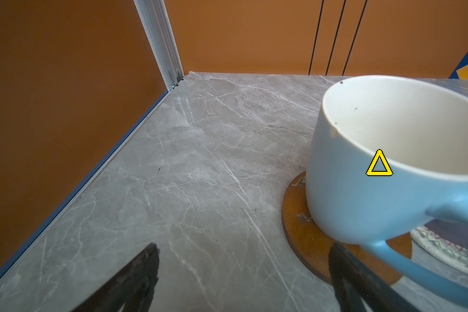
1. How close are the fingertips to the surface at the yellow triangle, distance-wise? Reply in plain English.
approx 3.1 in
